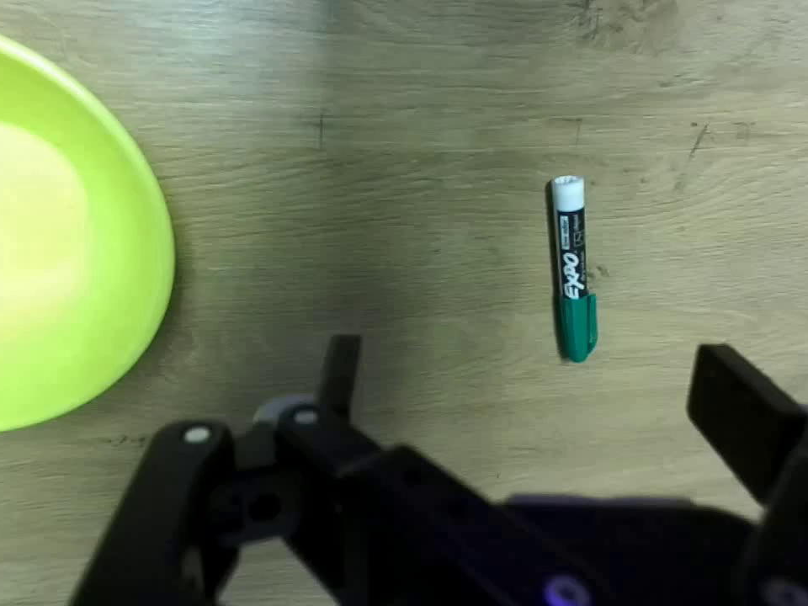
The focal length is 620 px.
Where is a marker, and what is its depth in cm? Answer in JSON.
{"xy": [579, 335], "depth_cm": 39.1}
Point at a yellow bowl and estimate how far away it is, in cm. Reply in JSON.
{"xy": [13, 234], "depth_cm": 30.9}
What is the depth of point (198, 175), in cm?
32.4
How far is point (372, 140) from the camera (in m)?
0.33
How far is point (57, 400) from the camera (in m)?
0.29
